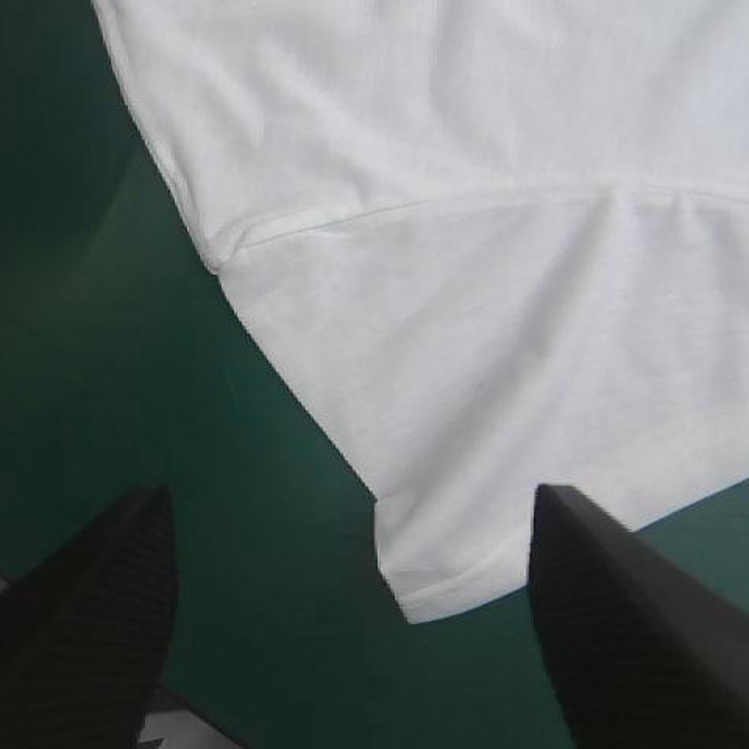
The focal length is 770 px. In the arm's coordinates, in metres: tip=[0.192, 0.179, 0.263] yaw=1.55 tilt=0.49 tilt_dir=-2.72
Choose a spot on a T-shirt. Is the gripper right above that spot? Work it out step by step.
T-shirt: at (521, 237)
Spot straight below the gripper: (442, 462)
Gap right in the picture ≈ 0.029 m
Gap up in the picture ≈ 0.086 m
Picture right, in the arm's axes = (cos(yaw), sin(yaw)) = (cos(1.55), sin(1.55)) = (0.021, 1.000)
Picture up, in the arm's axes = (-sin(yaw), cos(yaw)) = (-1.000, 0.021)
Move = gap right * picture right + gap up * picture up = 0.029 * (0.021, 1.000) + 0.086 * (-1.000, 0.021) = (-0.085, 0.031) m
Goal = tip + move = (0.192, 0.179) + (-0.085, 0.031) = (0.107, 0.210) m
Length of the move = sqrt((-0.085)^2 + 0.031^2) = 0.090 m
Lined up (within 0.02 m)? 0.090 >= 0.02, so no
